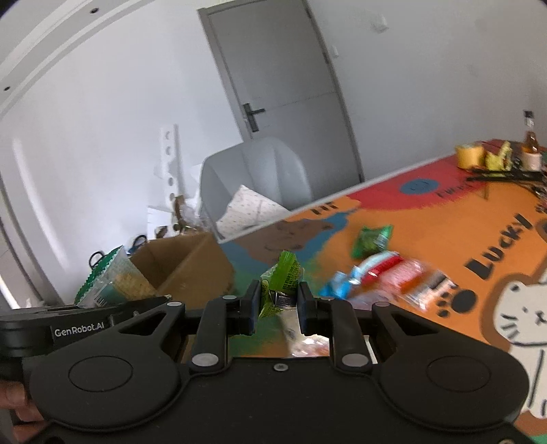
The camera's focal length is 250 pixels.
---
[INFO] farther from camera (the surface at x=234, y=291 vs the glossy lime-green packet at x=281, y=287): The surface at x=234, y=291
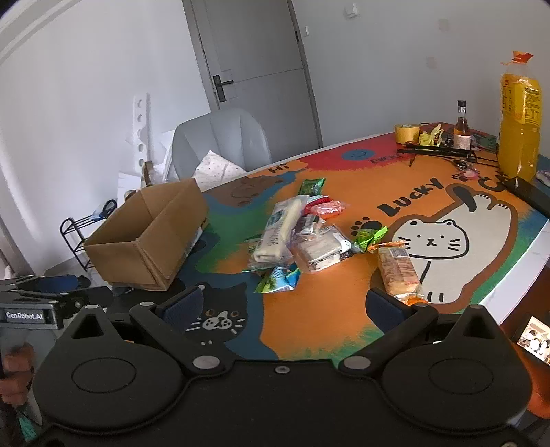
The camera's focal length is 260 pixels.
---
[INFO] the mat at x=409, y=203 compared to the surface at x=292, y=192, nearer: The mat at x=409, y=203
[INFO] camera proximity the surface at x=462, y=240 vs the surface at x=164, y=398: The surface at x=164, y=398
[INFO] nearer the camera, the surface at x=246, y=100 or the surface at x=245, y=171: The surface at x=245, y=171
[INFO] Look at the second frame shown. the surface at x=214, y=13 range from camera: 144 cm
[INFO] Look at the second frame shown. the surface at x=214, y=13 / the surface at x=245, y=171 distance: 146 cm
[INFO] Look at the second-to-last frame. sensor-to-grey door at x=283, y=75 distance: 172 cm
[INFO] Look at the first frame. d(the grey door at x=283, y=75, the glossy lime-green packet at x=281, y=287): 198 cm
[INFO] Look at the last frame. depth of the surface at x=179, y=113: 175 cm
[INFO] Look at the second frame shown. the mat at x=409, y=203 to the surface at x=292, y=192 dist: 24 cm
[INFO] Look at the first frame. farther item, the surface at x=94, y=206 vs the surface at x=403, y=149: The surface at x=94, y=206
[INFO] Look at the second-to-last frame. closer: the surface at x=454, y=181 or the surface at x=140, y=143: The surface at x=454, y=181
